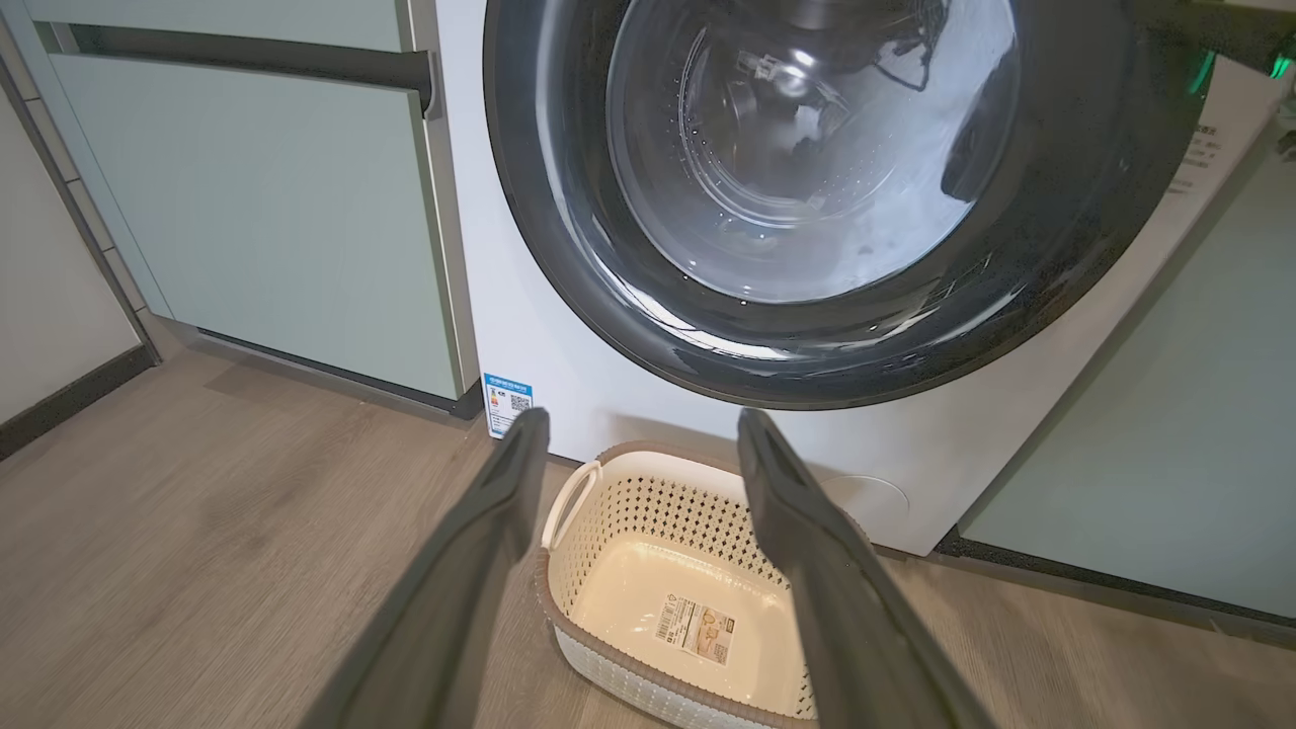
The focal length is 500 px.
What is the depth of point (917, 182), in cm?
36.8
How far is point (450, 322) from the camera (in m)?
0.580
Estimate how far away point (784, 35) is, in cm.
35.4
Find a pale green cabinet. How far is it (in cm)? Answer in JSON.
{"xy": [252, 203], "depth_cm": 55.3}
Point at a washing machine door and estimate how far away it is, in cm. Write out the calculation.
Pixel: (1063, 253)
Opposite edges: (510, 204), (1156, 204)
Apparent span = 1156 - 510 = 646 px
True span ≈ 44.5 cm
Depth = focal length · true span / apparent span = 500 · 44.5 / 646 = 34.4 cm
